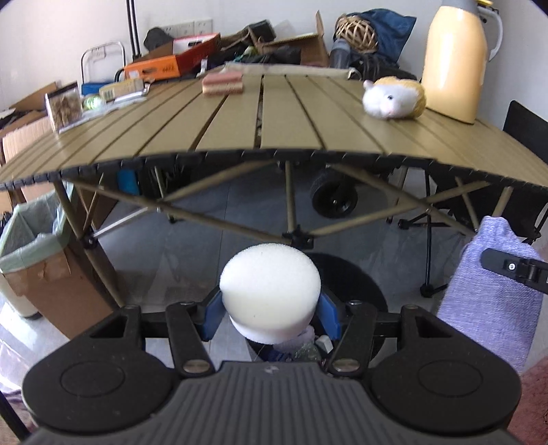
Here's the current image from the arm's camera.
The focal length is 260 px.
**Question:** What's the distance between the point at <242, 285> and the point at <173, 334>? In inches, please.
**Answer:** 2.1 inches

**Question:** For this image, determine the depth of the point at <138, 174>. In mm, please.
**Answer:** 945 millimeters

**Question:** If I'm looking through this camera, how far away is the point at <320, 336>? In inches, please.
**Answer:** 22.1 inches

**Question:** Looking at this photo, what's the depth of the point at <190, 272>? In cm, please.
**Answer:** 74.1 centimeters

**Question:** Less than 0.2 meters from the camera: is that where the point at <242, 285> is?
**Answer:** yes

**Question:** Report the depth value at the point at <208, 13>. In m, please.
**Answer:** 0.863 meters

